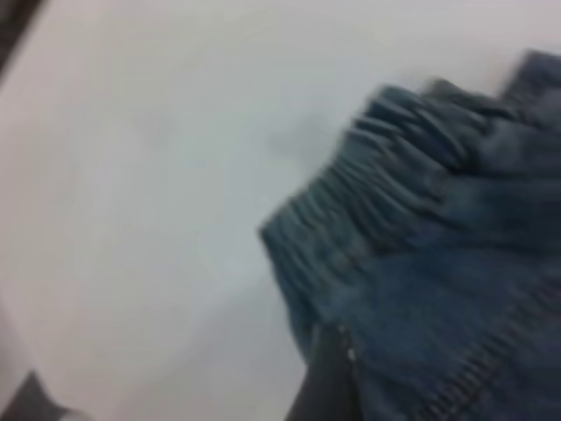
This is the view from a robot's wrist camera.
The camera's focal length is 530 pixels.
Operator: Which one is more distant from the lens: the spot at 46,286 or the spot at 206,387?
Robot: The spot at 46,286
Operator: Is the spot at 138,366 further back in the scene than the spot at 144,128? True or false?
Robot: False
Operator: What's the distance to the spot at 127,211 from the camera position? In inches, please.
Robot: Approximately 16.5 in
